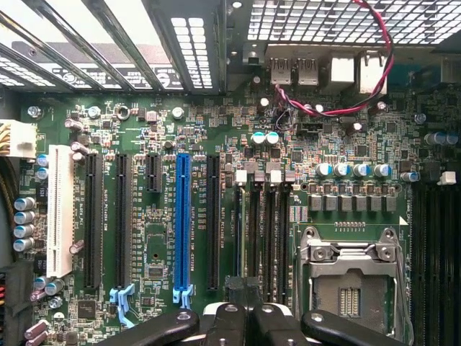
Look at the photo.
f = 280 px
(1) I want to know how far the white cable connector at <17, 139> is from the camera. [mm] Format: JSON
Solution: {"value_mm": 180}
